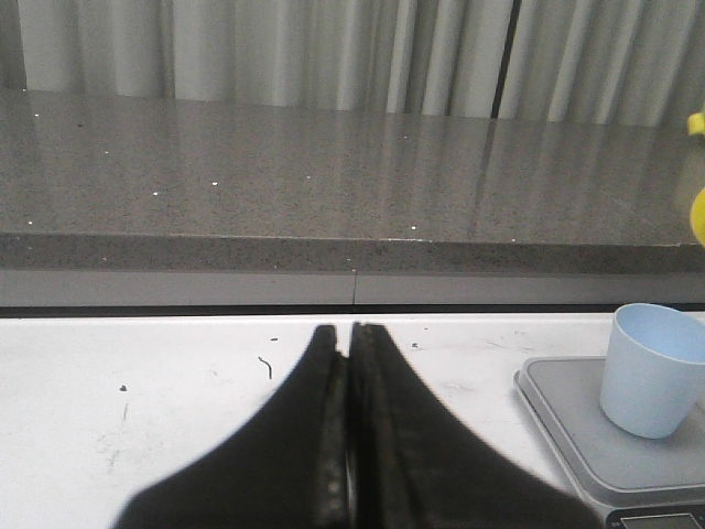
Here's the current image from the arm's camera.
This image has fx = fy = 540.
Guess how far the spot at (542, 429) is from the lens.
Approx. 44.5 centimetres

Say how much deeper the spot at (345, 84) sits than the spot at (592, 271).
Approx. 51.7 centimetres

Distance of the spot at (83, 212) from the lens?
Approx. 57.9 centimetres

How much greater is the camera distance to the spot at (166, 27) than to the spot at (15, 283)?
Approx. 55.3 centimetres

